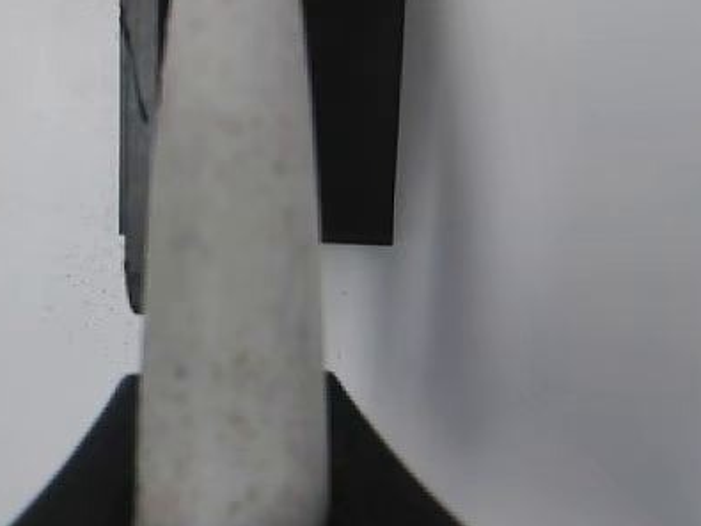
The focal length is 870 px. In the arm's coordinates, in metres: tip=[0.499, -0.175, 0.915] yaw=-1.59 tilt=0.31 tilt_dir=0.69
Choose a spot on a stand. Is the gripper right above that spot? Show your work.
Stand: pixel (361, 73)
Where the gripper would land: (230, 452)
Offset right in the image ~ 0.011 m
Offset up in the image ~ 0.054 m
Image right, in the arm's axes = (cos(yaw), sin(yaw)) = (cos(-1.59), sin(-1.59)) = (-0.019, -1.000)
Image up, in the arm's axes = (-sin(yaw), cos(yaw)) = (1.000, -0.019)
Move = offset right * image right + offset up * image up = 0.011 * (-0.019, -1.000) + 0.054 * (1.000, -0.019) = (0.054, -0.012) m
New position = tip + move = (0.499, -0.175) + (0.054, -0.012) = (0.553, -0.187) m
Distance to move = sqrt(0.054**2 + (-0.012)**2) = 0.055 m
Lined up (within 0.02 m)? 0.055 >= 0.02, so no
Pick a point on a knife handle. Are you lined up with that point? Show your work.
Knife handle: pixel (228, 322)
Where the gripper would land: (230, 452)
Offset right in the image ~ 0.005 m
Offset up in the image ~ 0.026 m
Image right, in the arm's axes = (cos(yaw), sin(yaw)) = (cos(-1.59), sin(-1.59)) = (-0.019, -1.000)
Image up, in the arm's axes = (-sin(yaw), cos(yaw)) = (1.000, -0.019)
Move = offset right * image right + offset up * image up = 0.005 * (-0.019, -1.000) + 0.026 * (1.000, -0.019) = (0.026, -0.005) m
New position = tip + move = (0.499, -0.175) + (0.026, -0.005) = (0.525, -0.180) m
Distance to move = sqrt(0.026**2 + (-0.005)**2) = 0.026 m
Lined up (within 0.02 m)? 0.026 >= 0.02, so no
